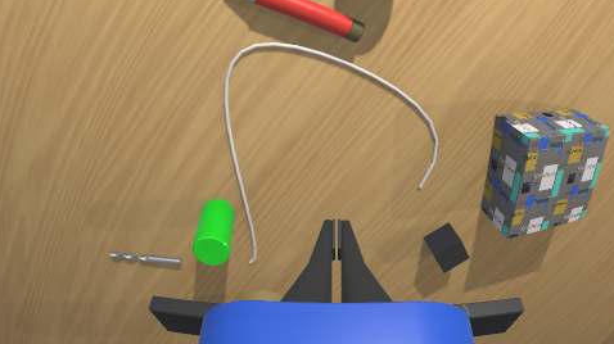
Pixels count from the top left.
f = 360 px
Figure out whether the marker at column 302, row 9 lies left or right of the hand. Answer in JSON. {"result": "left"}
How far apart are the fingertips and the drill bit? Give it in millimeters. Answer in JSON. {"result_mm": 241}
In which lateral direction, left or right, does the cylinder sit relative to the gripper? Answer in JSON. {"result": "left"}
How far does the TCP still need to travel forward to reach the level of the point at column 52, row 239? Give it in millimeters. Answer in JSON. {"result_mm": 65}
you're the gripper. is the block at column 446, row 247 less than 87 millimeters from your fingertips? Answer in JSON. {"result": false}
